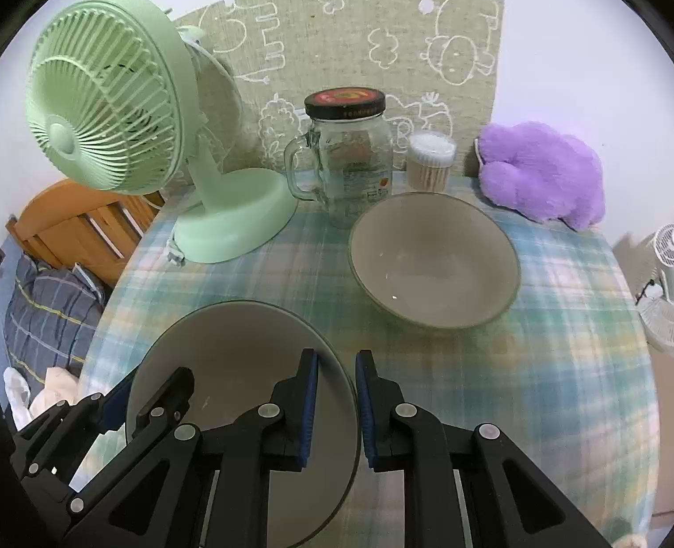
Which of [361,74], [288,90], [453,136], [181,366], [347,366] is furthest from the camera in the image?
[453,136]

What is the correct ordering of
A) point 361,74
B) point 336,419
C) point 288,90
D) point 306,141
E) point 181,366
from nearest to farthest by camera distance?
point 336,419
point 181,366
point 306,141
point 361,74
point 288,90

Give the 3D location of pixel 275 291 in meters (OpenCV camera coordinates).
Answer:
(-0.058, 0.017, 0.254)

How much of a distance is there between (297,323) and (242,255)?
18.9cm

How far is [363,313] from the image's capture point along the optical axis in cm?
23.2

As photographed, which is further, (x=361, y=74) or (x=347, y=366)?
(x=361, y=74)

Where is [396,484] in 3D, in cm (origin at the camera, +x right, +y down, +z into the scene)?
(4.2, 14.5, 14.5)

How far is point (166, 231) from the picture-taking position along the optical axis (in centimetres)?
33.4

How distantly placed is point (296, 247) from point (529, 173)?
0.296 metres

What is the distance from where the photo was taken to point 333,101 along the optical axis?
7.64 inches

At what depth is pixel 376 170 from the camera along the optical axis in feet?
0.782

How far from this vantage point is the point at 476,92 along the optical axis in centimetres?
25.8

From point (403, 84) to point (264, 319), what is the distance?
317 mm

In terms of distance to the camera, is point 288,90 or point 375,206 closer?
point 375,206

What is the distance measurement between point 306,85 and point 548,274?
363mm

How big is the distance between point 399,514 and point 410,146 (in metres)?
0.346

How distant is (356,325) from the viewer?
0.741 feet

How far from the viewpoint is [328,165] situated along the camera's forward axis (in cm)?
23.4

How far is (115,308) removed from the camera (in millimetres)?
260

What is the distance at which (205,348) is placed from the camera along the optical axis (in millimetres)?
135

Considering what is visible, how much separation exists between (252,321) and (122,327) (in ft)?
0.780

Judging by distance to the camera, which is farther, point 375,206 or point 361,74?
point 361,74

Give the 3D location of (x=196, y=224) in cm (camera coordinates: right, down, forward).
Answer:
(-17.4, -6.3, 30.3)
